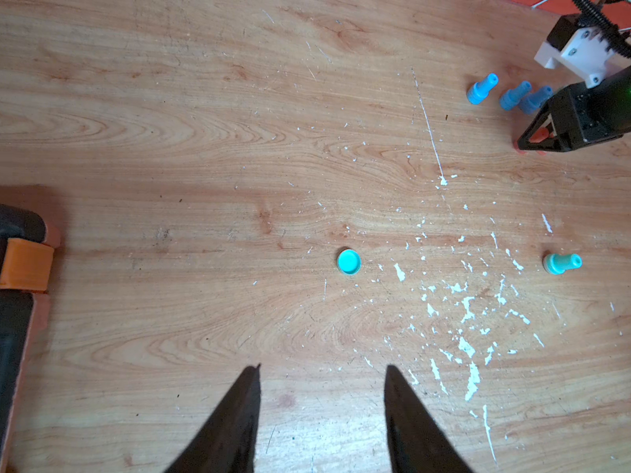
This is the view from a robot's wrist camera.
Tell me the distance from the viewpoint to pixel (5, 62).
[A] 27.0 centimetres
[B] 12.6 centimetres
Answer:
A
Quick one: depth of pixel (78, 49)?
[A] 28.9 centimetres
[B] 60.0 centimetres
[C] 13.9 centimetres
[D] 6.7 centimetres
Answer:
A
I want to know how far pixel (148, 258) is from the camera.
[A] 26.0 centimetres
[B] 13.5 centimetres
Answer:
A
